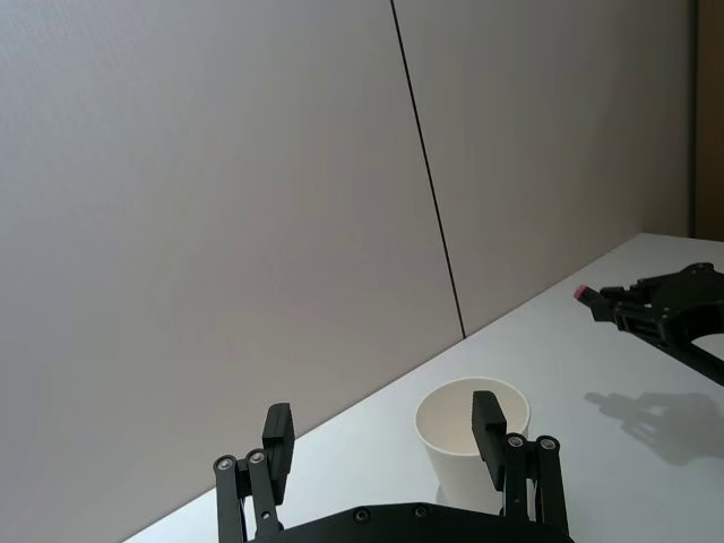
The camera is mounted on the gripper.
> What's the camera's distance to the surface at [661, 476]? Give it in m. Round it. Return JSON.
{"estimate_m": 0.38}
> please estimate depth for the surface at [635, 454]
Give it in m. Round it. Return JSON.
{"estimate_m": 0.41}
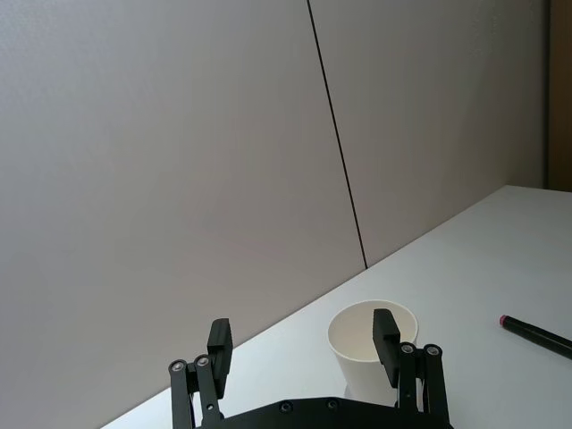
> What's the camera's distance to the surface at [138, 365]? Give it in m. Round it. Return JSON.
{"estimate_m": 0.47}
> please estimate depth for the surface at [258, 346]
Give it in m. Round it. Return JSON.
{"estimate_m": 0.53}
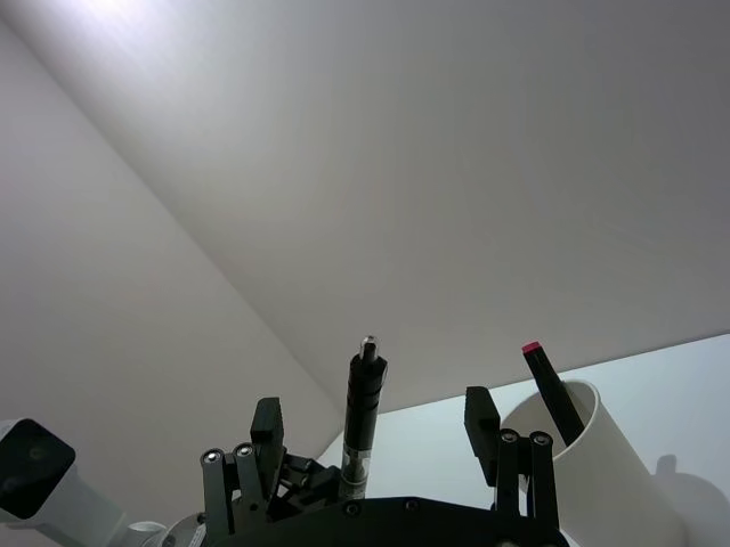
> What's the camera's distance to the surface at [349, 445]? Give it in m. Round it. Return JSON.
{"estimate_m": 0.17}
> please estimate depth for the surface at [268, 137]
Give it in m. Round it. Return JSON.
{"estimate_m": 0.66}
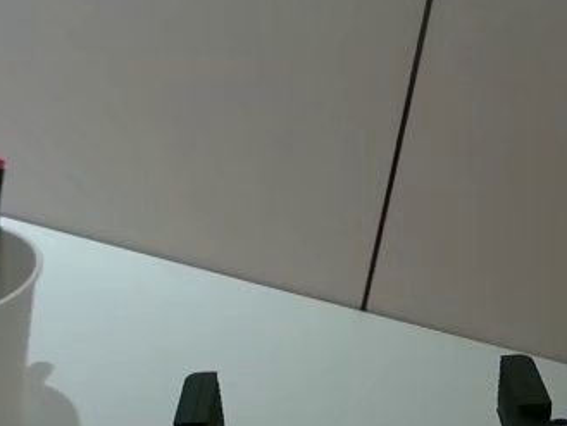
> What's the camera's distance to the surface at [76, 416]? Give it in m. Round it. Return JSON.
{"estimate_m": 0.41}
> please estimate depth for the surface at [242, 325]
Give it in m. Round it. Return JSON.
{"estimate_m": 0.51}
